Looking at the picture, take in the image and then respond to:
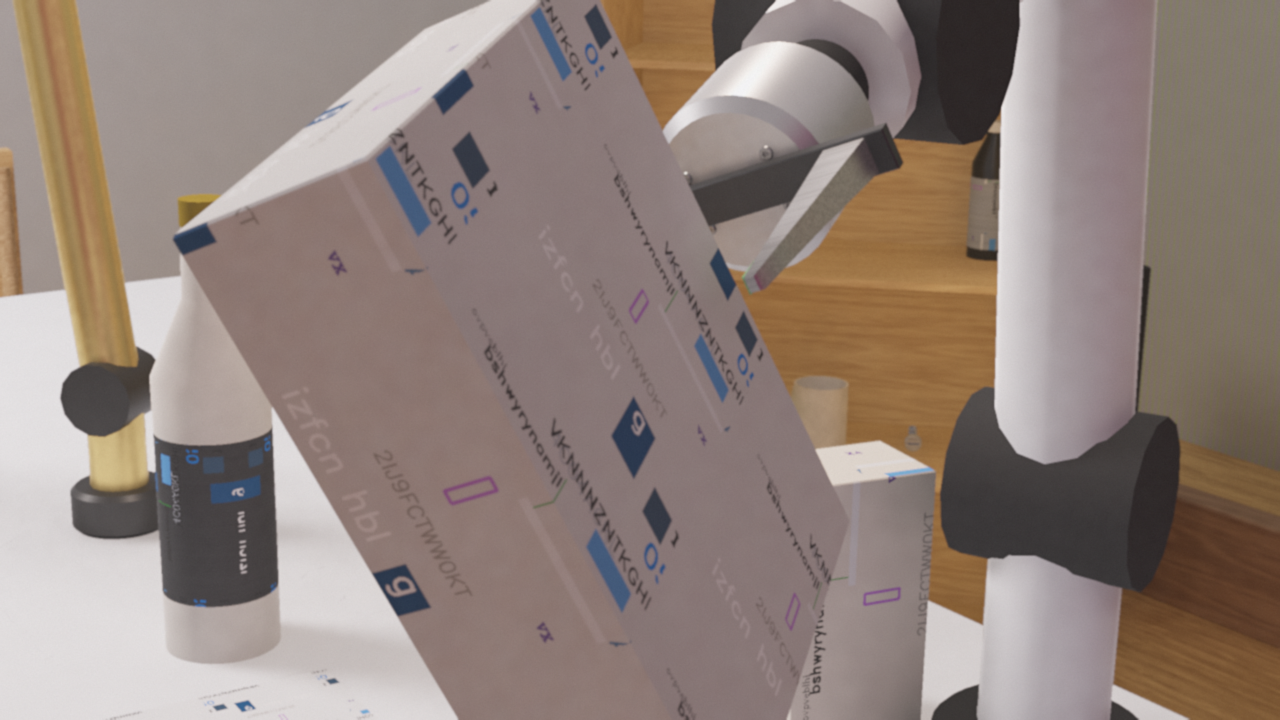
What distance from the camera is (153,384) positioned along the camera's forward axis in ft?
3.695

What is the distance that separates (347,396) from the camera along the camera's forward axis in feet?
1.435

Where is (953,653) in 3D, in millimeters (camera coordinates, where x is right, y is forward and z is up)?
(211, 1192, -197)

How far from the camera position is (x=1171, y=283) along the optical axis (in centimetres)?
428.8

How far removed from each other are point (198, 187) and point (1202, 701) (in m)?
2.557

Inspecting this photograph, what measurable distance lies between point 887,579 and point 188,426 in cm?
44.5

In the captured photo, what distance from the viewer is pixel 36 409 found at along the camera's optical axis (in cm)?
170.3

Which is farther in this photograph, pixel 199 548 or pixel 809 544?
pixel 199 548

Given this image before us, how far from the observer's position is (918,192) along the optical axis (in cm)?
246.7

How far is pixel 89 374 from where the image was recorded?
1.342 m

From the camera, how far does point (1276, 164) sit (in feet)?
13.110

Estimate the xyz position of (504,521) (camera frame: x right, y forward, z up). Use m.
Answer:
(-0.034, 0.442, -0.040)

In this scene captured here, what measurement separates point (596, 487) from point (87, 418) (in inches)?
38.75

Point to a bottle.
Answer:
[213,485]

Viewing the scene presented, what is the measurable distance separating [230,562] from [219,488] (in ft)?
0.168

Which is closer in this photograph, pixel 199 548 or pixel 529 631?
pixel 529 631

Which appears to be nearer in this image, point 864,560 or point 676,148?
point 676,148

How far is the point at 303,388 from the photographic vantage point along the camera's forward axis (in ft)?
1.444
